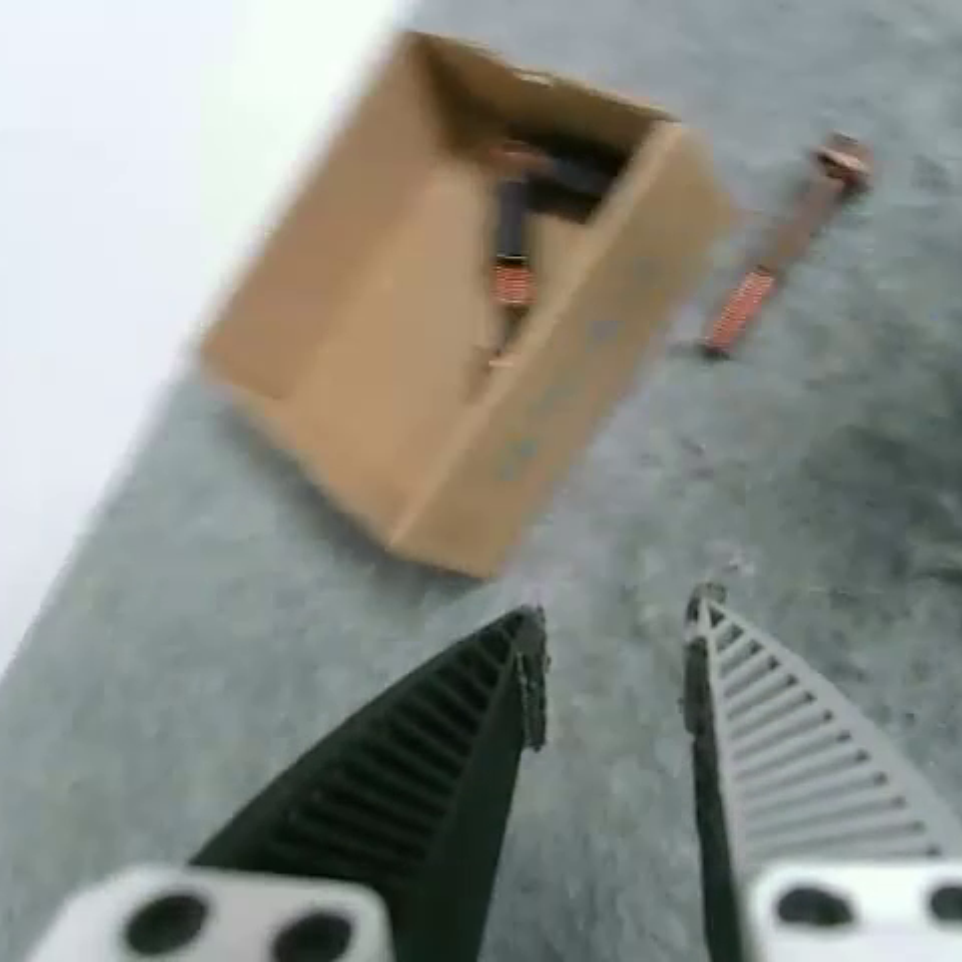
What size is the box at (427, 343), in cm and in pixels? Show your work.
Physical size ≈ 16.3 cm
Edge pixels: (329, 496), (594, 88)
Size in pixels = √((594 − 329)² + (496 − 88)²) = 487 px
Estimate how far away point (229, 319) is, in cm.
35.2
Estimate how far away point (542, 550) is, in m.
0.31
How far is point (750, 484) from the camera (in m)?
0.28
